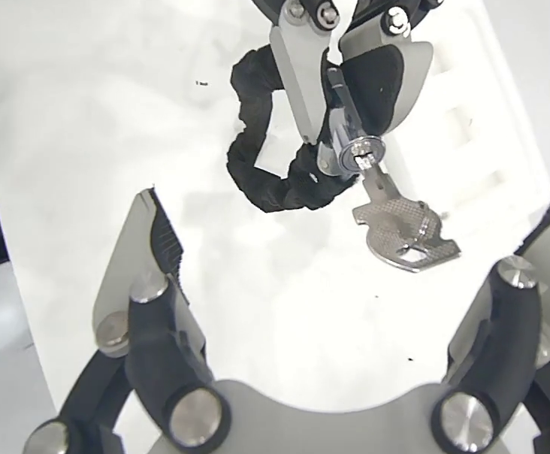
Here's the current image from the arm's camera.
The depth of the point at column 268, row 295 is 16.6 in.
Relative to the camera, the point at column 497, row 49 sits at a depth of 15.6 in.
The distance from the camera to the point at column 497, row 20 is 41.7 in.
